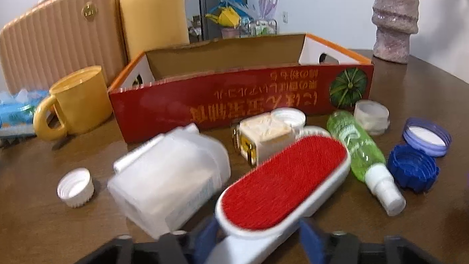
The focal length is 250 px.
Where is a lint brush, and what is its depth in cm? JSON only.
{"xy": [281, 181], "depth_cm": 16.6}
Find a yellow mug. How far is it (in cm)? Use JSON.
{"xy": [75, 103], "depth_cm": 28.0}
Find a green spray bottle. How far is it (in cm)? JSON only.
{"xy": [361, 152], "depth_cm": 21.2}
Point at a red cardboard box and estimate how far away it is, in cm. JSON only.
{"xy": [248, 98], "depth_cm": 27.8}
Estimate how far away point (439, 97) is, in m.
0.40
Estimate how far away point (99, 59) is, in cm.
39.2
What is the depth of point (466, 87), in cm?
48.3
